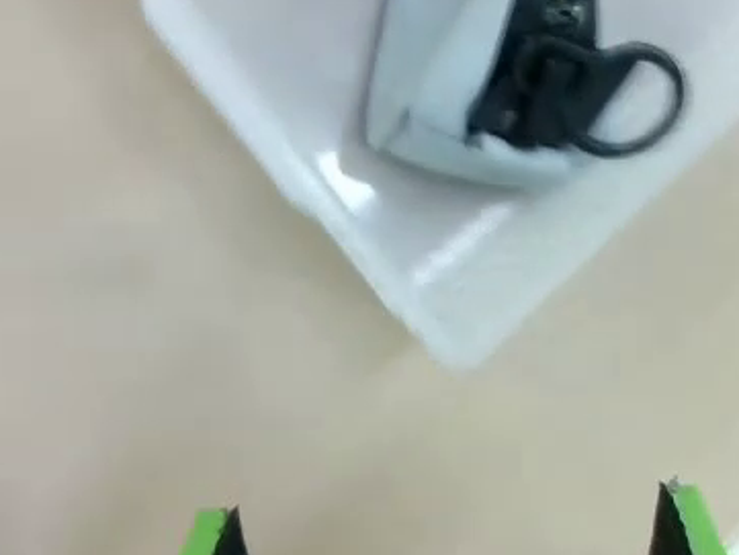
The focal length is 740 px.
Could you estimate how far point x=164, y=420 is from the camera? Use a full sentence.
Seen from the camera, point x=164, y=420 lies at a depth of 27.2 centimeters.
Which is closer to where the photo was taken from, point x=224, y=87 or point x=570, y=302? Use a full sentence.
Point x=224, y=87 and point x=570, y=302 differ in depth, and the closer of them is point x=224, y=87.
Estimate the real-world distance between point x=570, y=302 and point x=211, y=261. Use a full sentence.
Taking depth into account, point x=570, y=302 and point x=211, y=261 are 15.1 centimeters apart.
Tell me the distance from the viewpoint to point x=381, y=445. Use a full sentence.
Relative to the camera, point x=381, y=445 sits at a depth of 29.2 centimeters.
